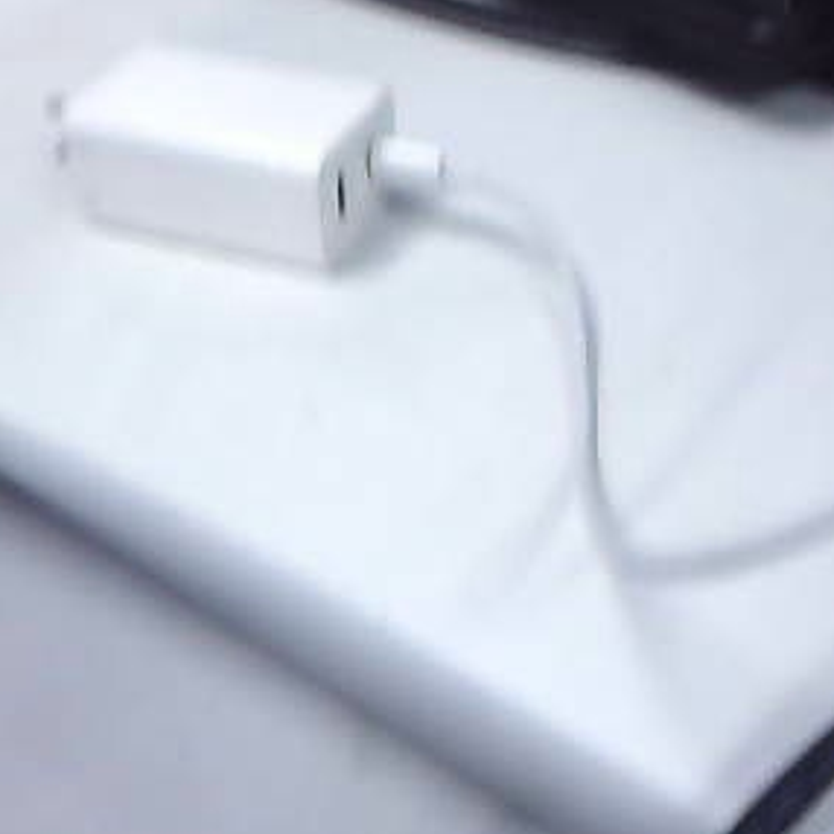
Query: Depth to the white plug at (196, 147), please. Measure in metres. Answer in JSON.
Result: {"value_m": 0.308}
Query: Longest side of the white plug at (196, 147) — how long? Measure in metres. Answer in JSON.
Result: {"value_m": 0.076}
